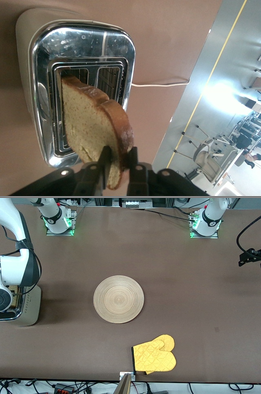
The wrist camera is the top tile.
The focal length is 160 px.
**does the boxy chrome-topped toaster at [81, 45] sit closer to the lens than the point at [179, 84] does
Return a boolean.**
true

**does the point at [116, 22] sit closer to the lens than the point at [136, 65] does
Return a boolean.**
true

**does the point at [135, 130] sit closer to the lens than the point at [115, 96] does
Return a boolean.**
false

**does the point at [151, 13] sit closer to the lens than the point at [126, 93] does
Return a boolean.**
false

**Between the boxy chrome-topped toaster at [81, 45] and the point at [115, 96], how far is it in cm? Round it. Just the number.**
11

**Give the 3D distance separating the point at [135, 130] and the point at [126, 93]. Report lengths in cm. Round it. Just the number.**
43

